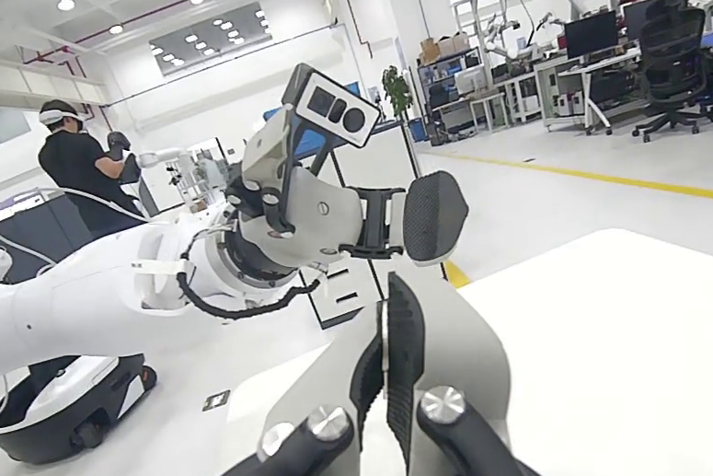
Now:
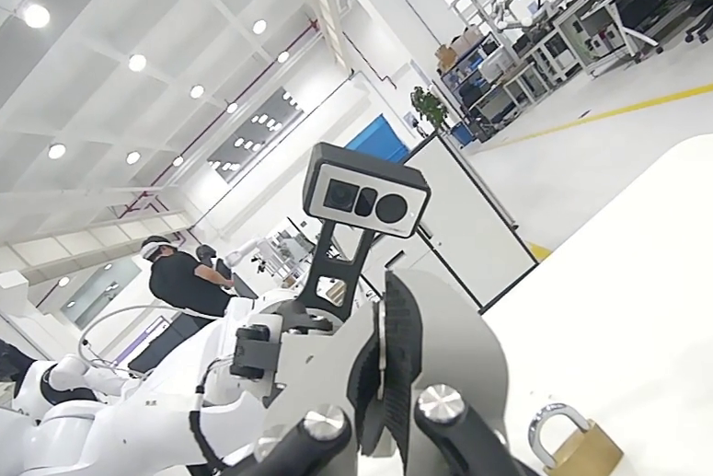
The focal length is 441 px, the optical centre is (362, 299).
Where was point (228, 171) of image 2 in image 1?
[168, 64]
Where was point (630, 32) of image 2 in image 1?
[592, 105]
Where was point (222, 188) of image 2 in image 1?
[155, 78]
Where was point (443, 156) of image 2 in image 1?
[398, 143]
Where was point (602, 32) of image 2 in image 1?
[570, 94]
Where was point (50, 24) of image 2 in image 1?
out of view
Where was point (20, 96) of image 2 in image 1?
out of view
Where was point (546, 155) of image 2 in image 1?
[480, 182]
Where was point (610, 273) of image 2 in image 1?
[524, 320]
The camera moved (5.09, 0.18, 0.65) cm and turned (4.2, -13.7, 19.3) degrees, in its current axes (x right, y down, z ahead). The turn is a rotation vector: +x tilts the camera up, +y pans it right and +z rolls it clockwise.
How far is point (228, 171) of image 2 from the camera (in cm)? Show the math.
In image 1: (168, 64)
Lens distortion: too large to triangulate
Depth ≈ 585.4 cm
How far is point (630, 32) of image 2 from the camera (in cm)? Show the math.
In image 1: (592, 105)
Lens distortion: too large to triangulate
Depth ≈ 385.3 cm
